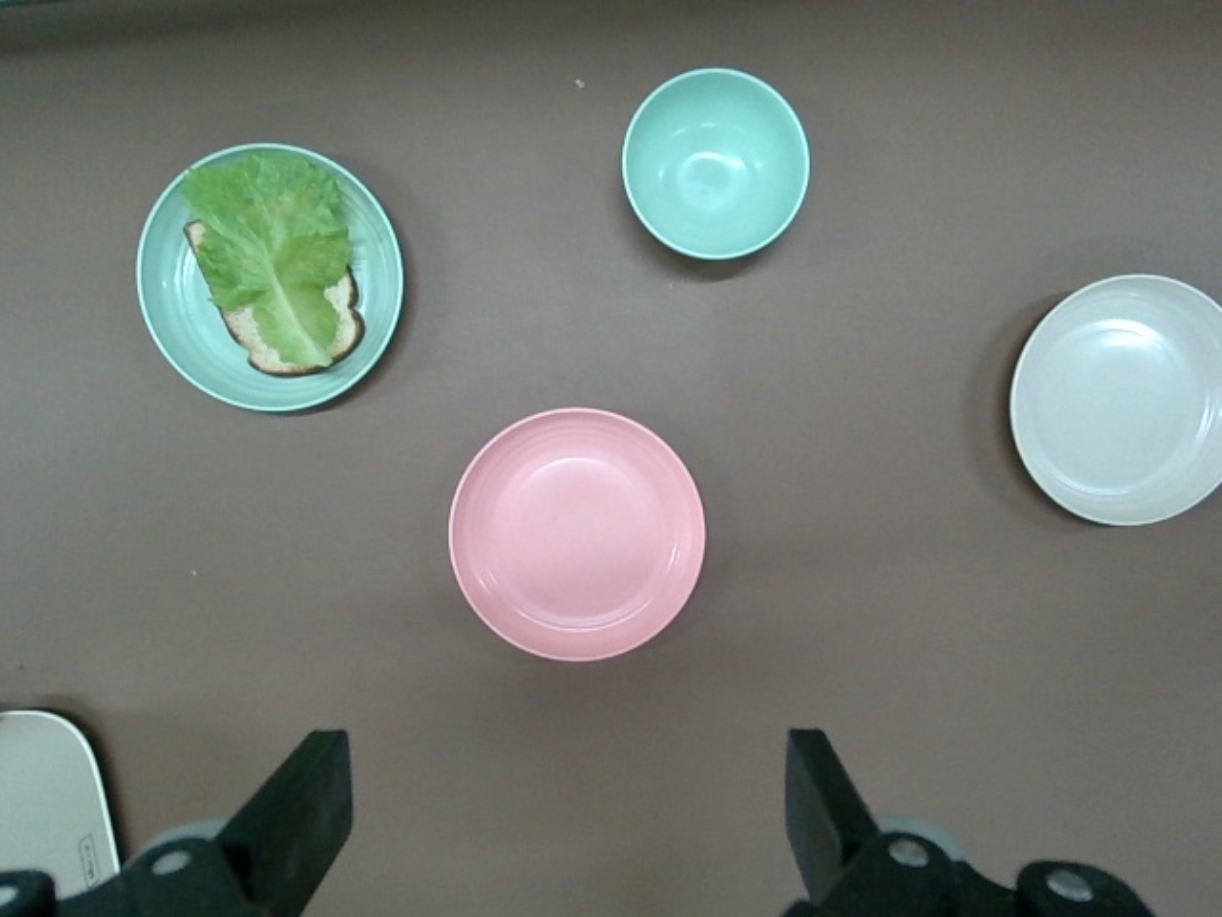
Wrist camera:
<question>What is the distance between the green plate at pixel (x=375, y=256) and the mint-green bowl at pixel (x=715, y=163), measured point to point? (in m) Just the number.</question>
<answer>0.270</answer>
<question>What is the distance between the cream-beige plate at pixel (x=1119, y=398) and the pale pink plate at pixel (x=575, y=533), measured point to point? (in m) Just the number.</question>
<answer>0.441</answer>
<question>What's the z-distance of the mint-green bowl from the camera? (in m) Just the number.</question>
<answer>0.565</answer>
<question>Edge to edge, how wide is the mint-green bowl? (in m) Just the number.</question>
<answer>0.136</answer>
